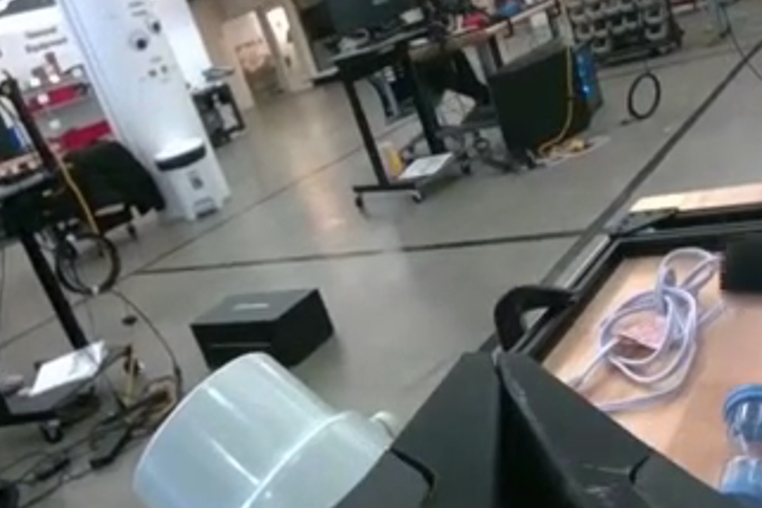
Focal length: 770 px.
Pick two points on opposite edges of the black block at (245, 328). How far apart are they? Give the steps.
Physical size: about 61.2 cm
Opposite edges: (193, 330), (331, 326)
Apparent size = sqrt((331 - 193)^2 + (330 - 326)^2) = 138 px
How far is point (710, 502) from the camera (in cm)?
6.6
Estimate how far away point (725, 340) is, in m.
0.597
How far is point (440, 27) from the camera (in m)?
4.330
